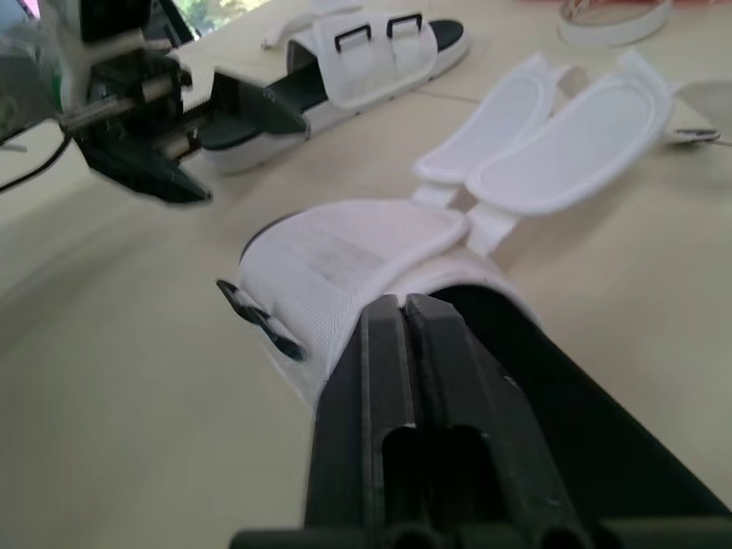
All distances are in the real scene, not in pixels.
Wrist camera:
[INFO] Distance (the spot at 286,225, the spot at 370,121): 20.6 centimetres.
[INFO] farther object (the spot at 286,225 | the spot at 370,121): The spot at 370,121.
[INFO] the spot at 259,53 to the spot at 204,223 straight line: 36.0 centimetres.
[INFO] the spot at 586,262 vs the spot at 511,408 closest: The spot at 511,408.
